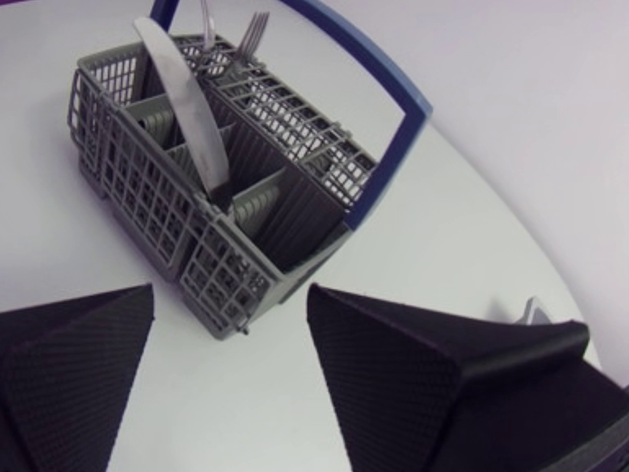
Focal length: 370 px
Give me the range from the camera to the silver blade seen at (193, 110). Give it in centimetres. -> ~15.6 cm
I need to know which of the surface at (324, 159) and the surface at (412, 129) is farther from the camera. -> The surface at (324, 159)
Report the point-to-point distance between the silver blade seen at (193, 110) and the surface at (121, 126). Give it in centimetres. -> ~8.1 cm
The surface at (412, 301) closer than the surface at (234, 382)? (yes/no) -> No
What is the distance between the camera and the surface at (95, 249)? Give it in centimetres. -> ~26.2 cm
